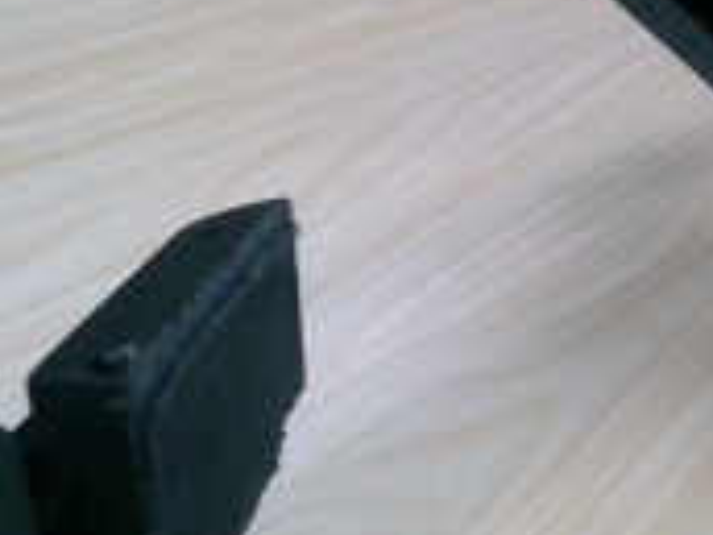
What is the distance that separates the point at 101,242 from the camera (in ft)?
1.003

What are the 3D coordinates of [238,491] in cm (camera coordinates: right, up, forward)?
(-1.0, -2.0, 8.6)

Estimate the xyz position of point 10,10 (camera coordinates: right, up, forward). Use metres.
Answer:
(-0.125, 0.096, 0.358)

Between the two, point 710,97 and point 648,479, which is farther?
point 710,97

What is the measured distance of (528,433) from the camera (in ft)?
0.969

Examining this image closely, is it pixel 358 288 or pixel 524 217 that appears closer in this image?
pixel 358 288

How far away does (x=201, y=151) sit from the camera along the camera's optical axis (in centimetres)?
33.8

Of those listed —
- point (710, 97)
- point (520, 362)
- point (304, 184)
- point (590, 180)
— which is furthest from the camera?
point (710, 97)

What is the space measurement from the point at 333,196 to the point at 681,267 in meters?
0.145

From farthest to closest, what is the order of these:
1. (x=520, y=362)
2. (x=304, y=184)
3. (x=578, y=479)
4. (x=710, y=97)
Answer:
(x=710, y=97) > (x=304, y=184) > (x=520, y=362) > (x=578, y=479)

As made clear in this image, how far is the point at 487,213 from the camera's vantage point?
13.80 inches

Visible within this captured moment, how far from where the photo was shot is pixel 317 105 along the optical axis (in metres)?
0.365

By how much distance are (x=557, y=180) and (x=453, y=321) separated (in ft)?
0.306

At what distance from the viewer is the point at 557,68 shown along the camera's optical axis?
1.373ft

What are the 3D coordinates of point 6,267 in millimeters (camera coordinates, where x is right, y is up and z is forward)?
(-101, 1, 293)

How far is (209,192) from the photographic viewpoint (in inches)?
12.88

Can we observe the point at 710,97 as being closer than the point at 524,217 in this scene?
No

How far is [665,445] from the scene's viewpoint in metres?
0.303

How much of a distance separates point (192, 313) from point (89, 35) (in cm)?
30.9

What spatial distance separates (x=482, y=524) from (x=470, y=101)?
0.189 m

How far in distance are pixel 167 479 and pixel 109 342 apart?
0.011 metres

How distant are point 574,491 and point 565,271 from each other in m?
0.090

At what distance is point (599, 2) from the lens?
463 millimetres
